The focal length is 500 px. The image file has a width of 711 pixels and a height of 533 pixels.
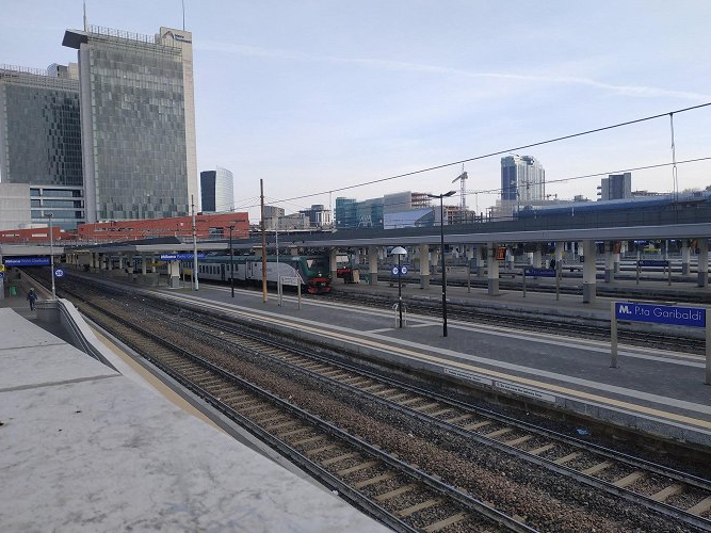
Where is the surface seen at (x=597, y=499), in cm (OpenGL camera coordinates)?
(381, -367, -782)

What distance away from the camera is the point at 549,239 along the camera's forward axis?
27414 millimetres

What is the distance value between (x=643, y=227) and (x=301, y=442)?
20.9 meters

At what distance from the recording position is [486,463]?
9203 mm

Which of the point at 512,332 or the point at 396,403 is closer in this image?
the point at 396,403

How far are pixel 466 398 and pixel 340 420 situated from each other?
156 inches

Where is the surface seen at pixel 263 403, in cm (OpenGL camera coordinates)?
(-244, -365, -1331)

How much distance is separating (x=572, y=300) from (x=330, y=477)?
26.0 meters

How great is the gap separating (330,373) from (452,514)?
29.3 ft

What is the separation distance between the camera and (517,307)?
27991mm

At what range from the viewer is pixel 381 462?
9.35 m

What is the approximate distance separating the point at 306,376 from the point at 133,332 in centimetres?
1430

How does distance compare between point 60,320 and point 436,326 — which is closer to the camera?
point 436,326

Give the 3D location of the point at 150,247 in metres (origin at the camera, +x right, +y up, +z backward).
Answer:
(-17.94, 1.63, -43.93)

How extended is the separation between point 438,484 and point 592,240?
2261cm

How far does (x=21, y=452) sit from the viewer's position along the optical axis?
6.62 m

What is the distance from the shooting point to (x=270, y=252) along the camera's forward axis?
158ft

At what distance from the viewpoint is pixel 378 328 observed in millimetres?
22240

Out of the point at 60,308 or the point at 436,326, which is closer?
the point at 436,326

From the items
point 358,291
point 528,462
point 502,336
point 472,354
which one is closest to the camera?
point 528,462

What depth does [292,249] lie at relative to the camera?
52.5 m

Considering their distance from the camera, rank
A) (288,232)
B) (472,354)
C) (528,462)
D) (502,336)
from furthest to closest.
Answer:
1. (288,232)
2. (502,336)
3. (472,354)
4. (528,462)

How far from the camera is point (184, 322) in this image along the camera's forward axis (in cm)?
2825
